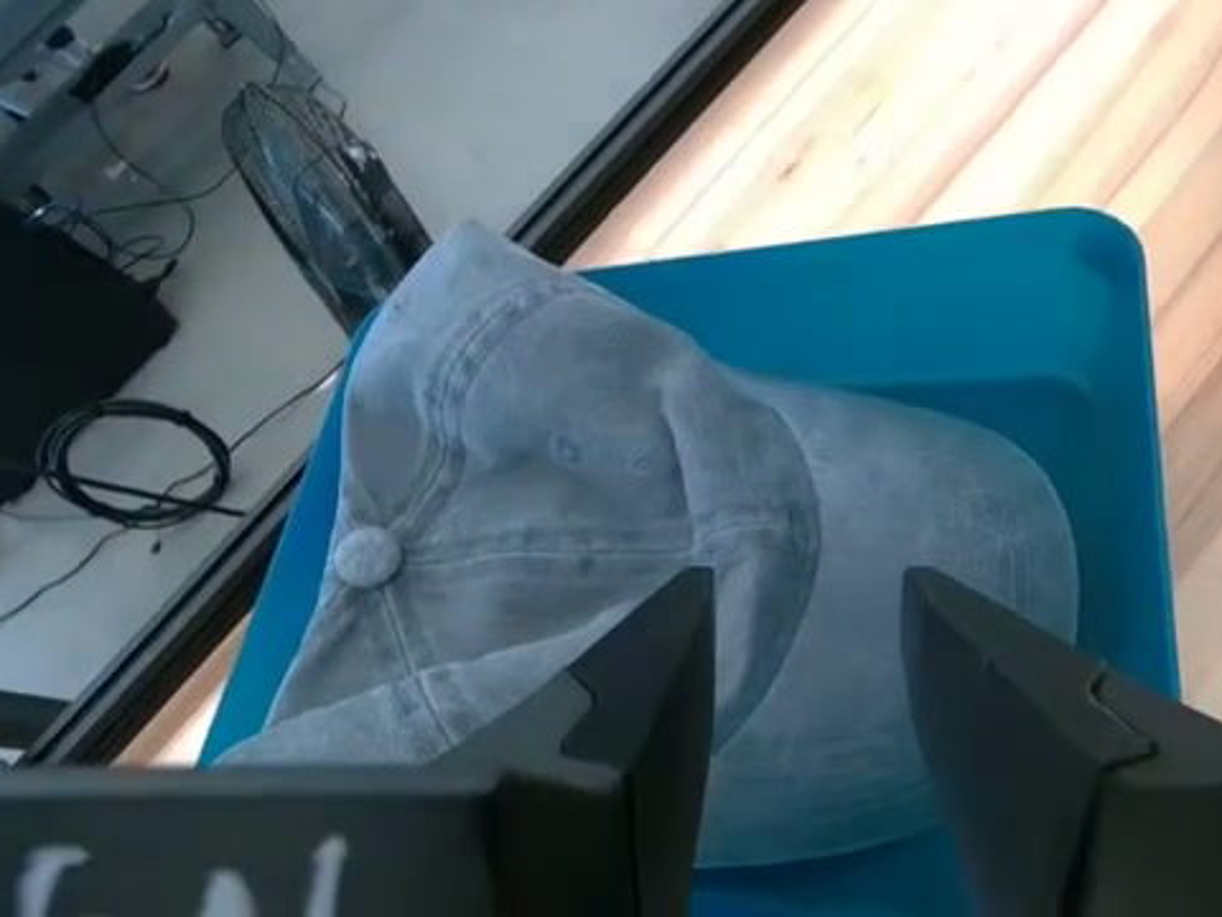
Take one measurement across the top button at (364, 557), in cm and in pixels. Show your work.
Real size ~ 1.8 cm
Edges: (332, 557), (400, 557)
Apparent size = 400 - 332 = 68 px
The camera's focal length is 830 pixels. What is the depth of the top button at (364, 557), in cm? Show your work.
Distance from the camera = focal length * real size / apparent size = 830 * 1.8 / 68 = 22.0 cm
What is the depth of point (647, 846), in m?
0.066
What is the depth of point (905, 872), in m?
0.219
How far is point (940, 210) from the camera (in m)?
0.313
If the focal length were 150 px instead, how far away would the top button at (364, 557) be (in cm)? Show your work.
Distance from the camera = focal length * real size / apparent size = 150 * 1.8 / 68 = 4.0 cm
